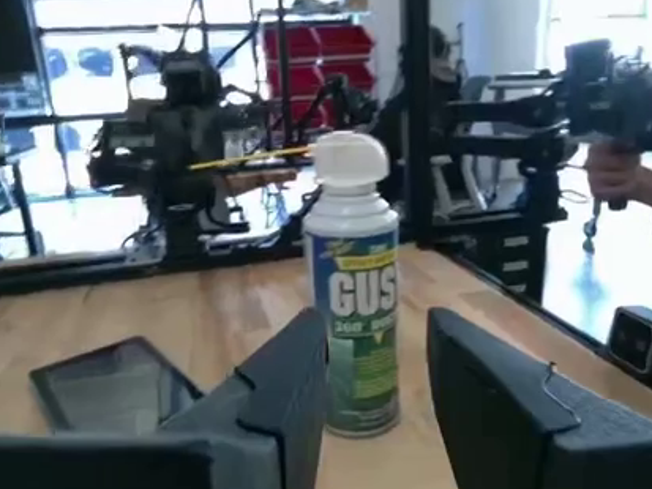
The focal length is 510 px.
* **tablet position in the image:** [119, 380]
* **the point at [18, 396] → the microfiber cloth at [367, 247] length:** not found
* **the point at [236, 339] range from camera:** 53.1 cm
